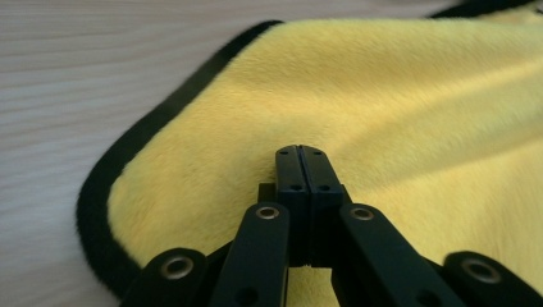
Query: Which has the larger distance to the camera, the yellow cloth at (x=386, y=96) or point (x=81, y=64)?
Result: The yellow cloth at (x=386, y=96).
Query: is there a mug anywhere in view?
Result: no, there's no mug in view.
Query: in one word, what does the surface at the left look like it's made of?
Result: wood
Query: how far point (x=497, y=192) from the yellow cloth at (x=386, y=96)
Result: ~8.6 cm.
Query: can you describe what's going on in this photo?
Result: a fuzzy yellow cloth with a black border is spread out on a pale, wood-look surface. a black gripper reaches in from the bottom with its jaws together over the cloth.
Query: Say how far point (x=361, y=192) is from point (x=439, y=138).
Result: ~6.8 cm.
